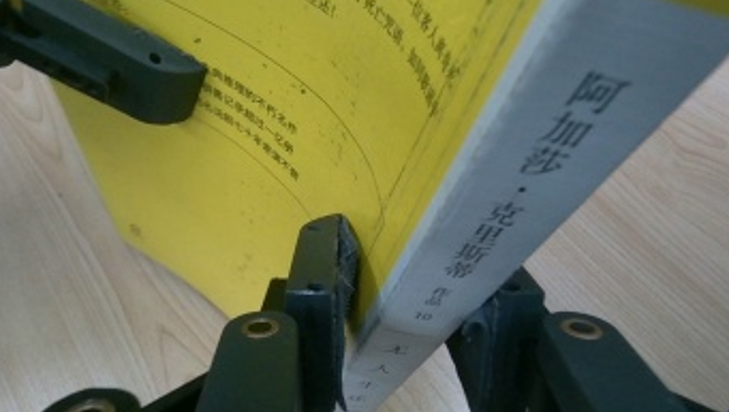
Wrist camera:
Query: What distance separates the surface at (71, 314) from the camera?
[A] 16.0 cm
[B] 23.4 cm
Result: [B] 23.4 cm
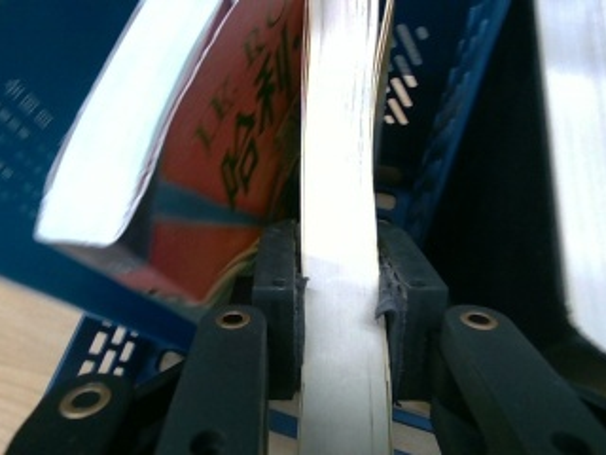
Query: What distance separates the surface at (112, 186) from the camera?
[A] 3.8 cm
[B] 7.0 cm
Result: [B] 7.0 cm
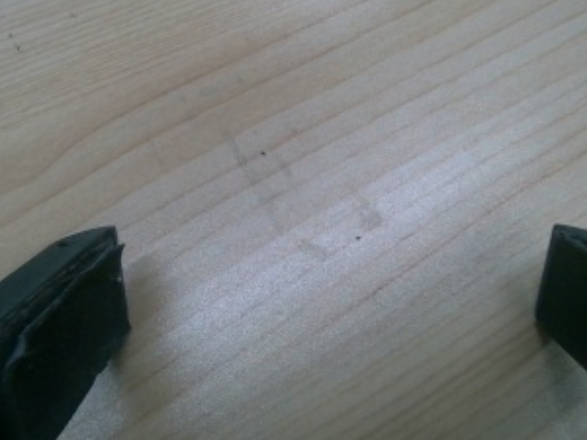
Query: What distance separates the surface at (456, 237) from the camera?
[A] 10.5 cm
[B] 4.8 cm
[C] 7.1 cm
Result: [A] 10.5 cm
